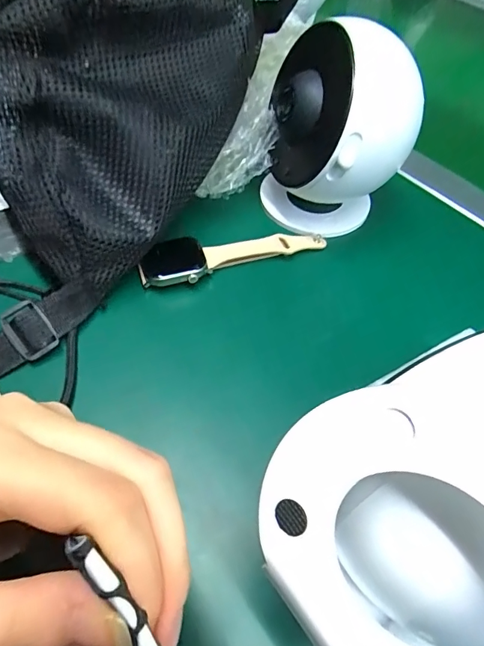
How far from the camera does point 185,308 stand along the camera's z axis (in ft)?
0.968

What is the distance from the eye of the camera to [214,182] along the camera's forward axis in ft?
1.003

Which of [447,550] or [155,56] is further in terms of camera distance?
[155,56]

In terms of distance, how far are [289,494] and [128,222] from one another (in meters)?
0.189

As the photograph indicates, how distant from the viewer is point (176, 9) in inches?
10.58

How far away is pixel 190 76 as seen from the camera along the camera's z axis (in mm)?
290

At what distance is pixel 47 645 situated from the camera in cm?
9.6

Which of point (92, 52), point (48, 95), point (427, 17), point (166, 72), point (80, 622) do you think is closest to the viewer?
point (80, 622)

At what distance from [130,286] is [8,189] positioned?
8.5 centimetres

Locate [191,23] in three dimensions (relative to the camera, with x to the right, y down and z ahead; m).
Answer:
(-0.032, -0.190, 0.279)

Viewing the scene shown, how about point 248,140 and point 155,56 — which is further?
point 248,140

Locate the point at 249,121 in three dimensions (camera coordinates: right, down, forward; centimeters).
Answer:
(0.5, -14.6, 32.1)

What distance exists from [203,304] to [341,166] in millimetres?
123

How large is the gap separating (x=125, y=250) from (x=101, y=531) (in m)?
0.187

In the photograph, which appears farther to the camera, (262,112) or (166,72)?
(262,112)

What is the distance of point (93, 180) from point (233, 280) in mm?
108

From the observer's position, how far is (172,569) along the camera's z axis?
108 millimetres

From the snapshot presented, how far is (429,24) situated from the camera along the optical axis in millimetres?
761

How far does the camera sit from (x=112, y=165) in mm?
250

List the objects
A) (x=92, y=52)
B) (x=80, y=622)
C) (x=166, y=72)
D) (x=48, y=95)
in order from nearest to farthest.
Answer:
1. (x=80, y=622)
2. (x=48, y=95)
3. (x=92, y=52)
4. (x=166, y=72)

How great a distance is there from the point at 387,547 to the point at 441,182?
0.344m

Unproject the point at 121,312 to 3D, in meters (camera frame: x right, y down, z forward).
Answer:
(-0.076, -0.007, 0.278)

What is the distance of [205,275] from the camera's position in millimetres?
292
